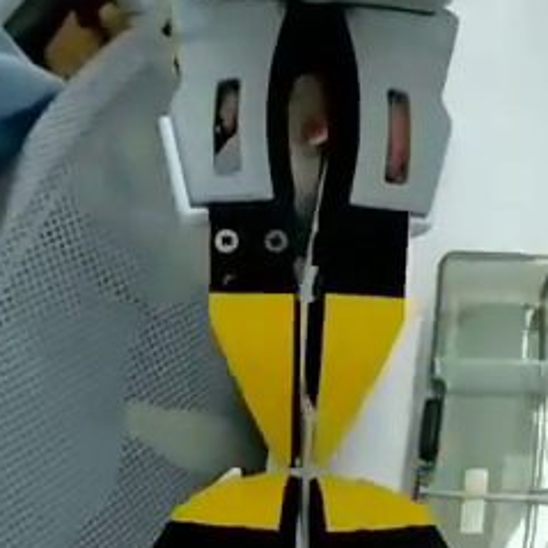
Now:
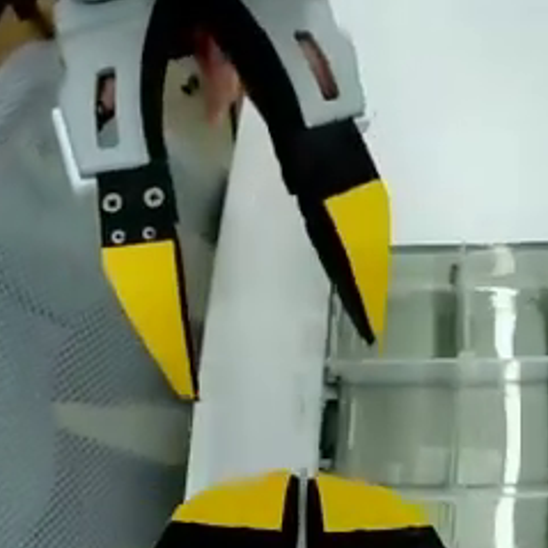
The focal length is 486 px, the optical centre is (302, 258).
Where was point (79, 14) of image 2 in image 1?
moved
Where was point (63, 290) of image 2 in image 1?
[150, 277]
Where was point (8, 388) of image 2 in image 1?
[84, 371]
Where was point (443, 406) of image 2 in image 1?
[530, 414]
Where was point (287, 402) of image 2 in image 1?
[375, 404]
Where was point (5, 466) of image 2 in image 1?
[71, 451]
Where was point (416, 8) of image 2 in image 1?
[502, 32]
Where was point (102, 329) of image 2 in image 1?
[185, 320]
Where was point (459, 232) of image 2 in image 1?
out of view
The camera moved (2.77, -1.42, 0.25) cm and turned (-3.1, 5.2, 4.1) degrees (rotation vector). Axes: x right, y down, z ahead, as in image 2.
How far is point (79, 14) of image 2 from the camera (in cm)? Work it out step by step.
Match in image 1: it moved, so can't triangulate
Estimated depth ≈ 12.5 cm
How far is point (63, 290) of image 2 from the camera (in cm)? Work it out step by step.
Match in image 1: (150, 277)
Lens distortion: too large to triangulate
Estimated depth ≈ 25.0 cm
